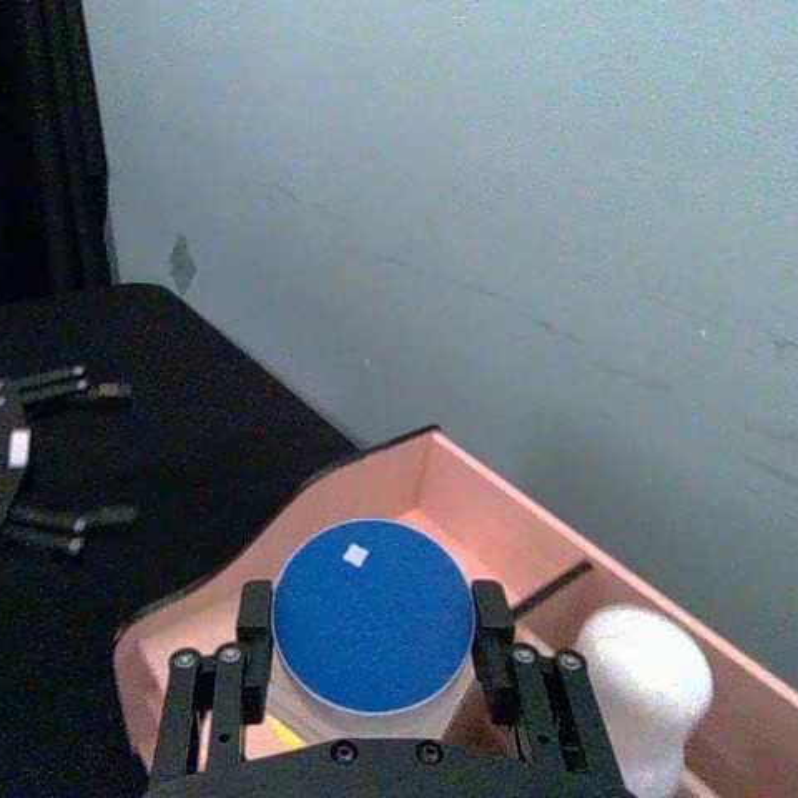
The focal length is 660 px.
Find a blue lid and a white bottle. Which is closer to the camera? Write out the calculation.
Blue lid: at (373, 622), depth: about 15.2 cm
White bottle: at (650, 674), depth: about 17.3 cm
Compare the depths: 15.2 < 17.3
Closer: blue lid
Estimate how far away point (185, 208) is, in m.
0.727
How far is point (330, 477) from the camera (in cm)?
32.4
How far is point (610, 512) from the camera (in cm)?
39.2
